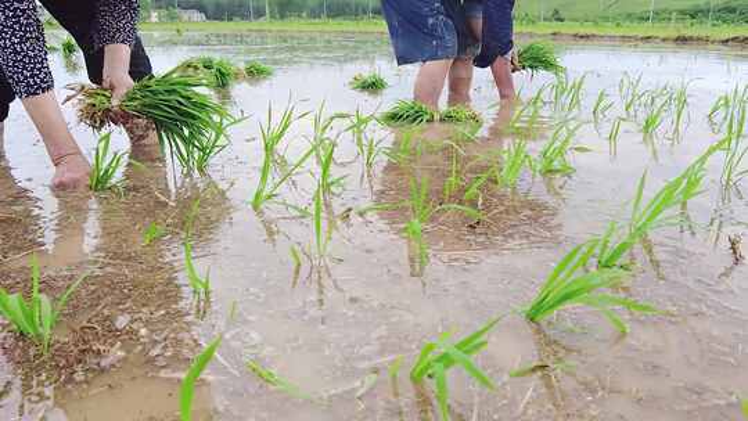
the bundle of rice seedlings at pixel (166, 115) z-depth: 140.2 cm
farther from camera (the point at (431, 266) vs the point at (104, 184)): the point at (104, 184)
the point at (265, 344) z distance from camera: 92.2 cm
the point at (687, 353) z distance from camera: 90.8 cm
